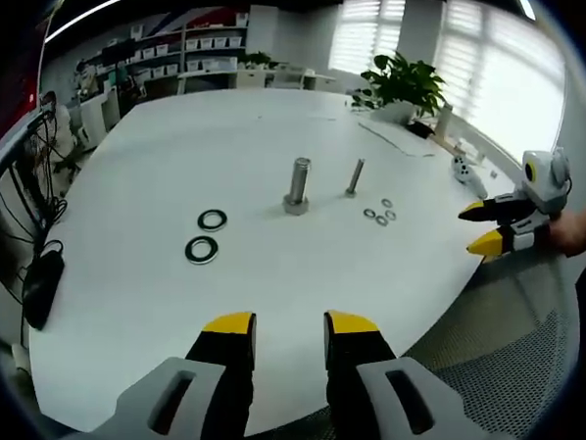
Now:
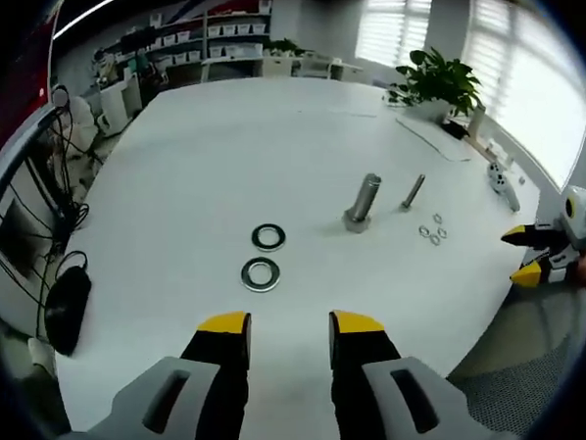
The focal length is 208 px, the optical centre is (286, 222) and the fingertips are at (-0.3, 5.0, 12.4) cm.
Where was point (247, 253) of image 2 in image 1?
[192, 233]
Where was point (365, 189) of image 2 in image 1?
[297, 172]
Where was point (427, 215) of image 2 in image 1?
[375, 199]
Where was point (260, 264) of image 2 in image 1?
[201, 241]
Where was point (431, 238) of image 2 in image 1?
[377, 219]
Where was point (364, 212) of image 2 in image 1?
[300, 194]
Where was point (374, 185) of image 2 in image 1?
[304, 167]
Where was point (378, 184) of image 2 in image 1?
[307, 165]
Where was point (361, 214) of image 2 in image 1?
[297, 196]
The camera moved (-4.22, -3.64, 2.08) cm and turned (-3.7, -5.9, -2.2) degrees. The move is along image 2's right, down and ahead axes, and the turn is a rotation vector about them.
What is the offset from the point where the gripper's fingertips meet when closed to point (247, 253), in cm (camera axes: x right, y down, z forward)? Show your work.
In image 1: (192, 233)
Lens distortion: small
Corrected for the turn = (192, 233) rotated by (3.7, 5.9, 2.2) degrees = (217, 216)
Disparity in y = 216 − 253 = -37 px
Pixels from centre = 216 − 222 = -6 px
Depth = (focal length × move down − pixels from centre × move ahead) / disparity = (208 × (-3.64) − (-6) × 2.08) / (-37) = (-757.12 − (-12.48)) / (-37) = -744.64 / (-37) = 20.1 cm
Right of the camera = (x − centre x) × depth / focal length = (247 − 286) × 20.1 / 208 = -3.8 cm
Down from the camera = (y − centre y) × depth / focal length = (253 − 222) × 20.1 / 208 = 3.0 cm
From the fingertips = (right, down, depth) − fingertips = (-3.8, 3.0, 20.1) − (-0.3, 5.0, 12.4) = (-3.5, -2.0, 7.7) cm
Would the fingertips close on that exact spot? no
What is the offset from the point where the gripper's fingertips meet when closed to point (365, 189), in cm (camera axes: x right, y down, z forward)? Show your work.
In image 1: (297, 172)
Lens distortion: too large to triangulate
Estimated depth ≈ 19.9 cm
Right of the camera ≈ 8.0 cm
Down from the camera ≈ -3.3 cm
From the fingertips = (right, down, depth) − fingertips = (8.0, -3.3, 19.9) − (-0.3, 5.0, 12.4) = (8.3, -8.3, 7.5) cm
Would the fingertips close on that exact spot? no
